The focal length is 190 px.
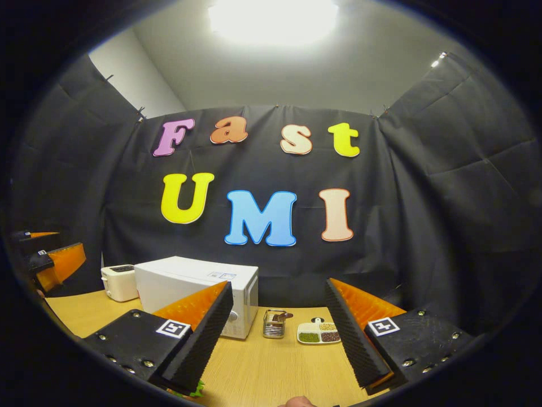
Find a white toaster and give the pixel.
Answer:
(119, 282)

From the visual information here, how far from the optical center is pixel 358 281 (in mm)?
735

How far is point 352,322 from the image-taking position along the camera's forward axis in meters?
0.08

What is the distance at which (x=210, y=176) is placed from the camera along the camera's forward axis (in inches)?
36.79

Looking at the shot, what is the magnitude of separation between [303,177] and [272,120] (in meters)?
0.49

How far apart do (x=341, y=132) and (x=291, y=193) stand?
57.1cm

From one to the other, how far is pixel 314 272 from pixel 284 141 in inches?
32.06

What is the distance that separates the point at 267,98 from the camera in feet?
7.50

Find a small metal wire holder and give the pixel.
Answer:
(274, 324)

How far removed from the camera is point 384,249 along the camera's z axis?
75.1 cm

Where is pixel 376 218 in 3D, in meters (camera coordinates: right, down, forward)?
(0.543, 0.085, 0.815)

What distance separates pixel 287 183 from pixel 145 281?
2.636 feet

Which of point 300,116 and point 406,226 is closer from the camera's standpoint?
point 406,226

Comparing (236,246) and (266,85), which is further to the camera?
(266,85)

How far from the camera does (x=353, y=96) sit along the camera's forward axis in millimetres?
1941

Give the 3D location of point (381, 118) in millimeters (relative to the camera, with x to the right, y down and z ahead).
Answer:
(768, -685, 976)

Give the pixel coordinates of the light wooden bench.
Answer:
(265,367)

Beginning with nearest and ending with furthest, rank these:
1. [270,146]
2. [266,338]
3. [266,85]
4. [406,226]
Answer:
[266,338] < [406,226] < [270,146] < [266,85]

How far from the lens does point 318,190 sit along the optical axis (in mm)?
899

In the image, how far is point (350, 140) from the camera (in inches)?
38.53
